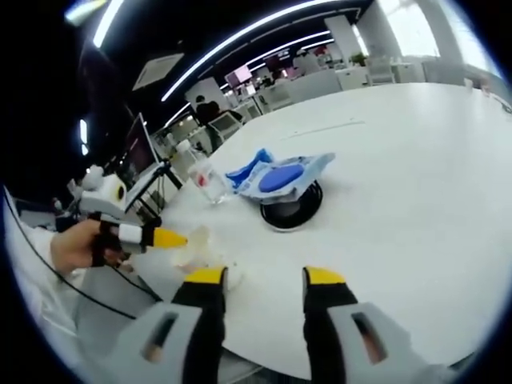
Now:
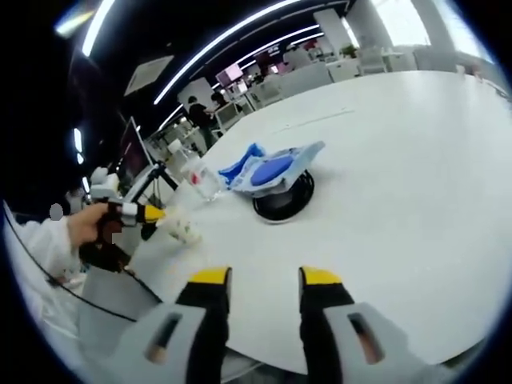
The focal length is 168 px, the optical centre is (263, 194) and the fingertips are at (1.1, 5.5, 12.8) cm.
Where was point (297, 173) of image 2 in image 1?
[307, 183]
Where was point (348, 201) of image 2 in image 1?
[356, 212]
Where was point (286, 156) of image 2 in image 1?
[295, 164]
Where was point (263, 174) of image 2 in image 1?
[272, 181]
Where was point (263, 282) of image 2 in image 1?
[268, 288]
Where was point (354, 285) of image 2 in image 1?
[358, 291]
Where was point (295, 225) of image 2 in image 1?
[303, 233]
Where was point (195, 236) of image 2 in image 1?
[199, 238]
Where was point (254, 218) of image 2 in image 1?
[261, 224]
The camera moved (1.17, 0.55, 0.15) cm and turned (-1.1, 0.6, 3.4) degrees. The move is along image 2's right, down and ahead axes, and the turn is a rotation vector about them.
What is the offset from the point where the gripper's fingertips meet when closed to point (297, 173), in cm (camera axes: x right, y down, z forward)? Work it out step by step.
Same point in image 1: (307, 183)
Lens distortion: small
Corrected for the turn = (307, 183) rotated by (1.1, -0.6, -3.4) degrees = (304, 177)
Disparity in x = 304 - 297 = 7 px, too small to triangulate
Depth ≈ 23.1 cm
Right of the camera ≈ 4.8 cm
Down from the camera ≈ -3.0 cm
Offset = (right, down, depth) - fingertips = (4.8, -3.0, 23.1) - (1.1, 5.5, 12.8) = (3.7, -8.5, 10.3) cm
Between the fingers? no
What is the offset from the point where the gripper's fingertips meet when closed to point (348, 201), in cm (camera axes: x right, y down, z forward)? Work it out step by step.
Same point in image 1: (356, 212)
Lens distortion: too large to triangulate
Depth ≈ 21.3 cm
Right of the camera ≈ 11.8 cm
Down from the camera ≈ 1.0 cm
Offset = (right, down, depth) - fingertips = (11.8, 1.0, 21.3) - (1.1, 5.5, 12.8) = (10.7, -4.5, 8.5) cm
Between the fingers? no
